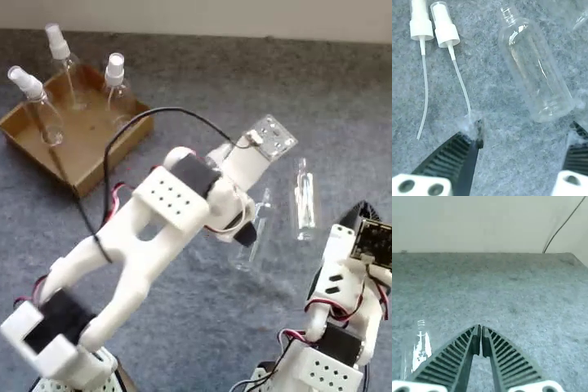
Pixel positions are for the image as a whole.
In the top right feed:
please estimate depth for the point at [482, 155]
Its depth is about 0.217 meters.
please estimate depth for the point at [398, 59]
Its depth is about 0.209 meters.
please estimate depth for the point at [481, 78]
Its depth is about 0.203 meters.
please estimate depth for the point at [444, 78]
Its depth is about 0.207 meters.
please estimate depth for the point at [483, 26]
Its depth is about 0.195 meters.
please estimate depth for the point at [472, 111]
Its depth is about 0.210 meters.
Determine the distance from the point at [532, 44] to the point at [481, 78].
About 0.065 meters.
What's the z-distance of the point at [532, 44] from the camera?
The camera is 0.192 meters from the point at [532, 44].
